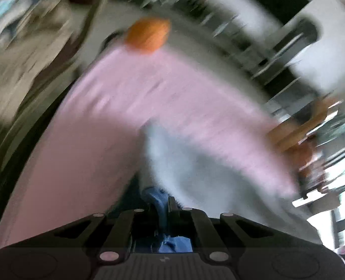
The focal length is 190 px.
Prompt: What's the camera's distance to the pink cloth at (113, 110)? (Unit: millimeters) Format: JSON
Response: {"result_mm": 311}

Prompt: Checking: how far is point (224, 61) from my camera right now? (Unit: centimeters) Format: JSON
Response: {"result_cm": 219.4}

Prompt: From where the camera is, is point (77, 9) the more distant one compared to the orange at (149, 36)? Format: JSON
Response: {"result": false}

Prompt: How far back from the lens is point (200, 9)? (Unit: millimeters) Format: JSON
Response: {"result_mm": 1838}

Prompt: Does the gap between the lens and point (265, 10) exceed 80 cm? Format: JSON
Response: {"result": true}

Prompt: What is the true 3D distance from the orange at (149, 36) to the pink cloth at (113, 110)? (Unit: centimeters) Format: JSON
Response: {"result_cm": 23.1}

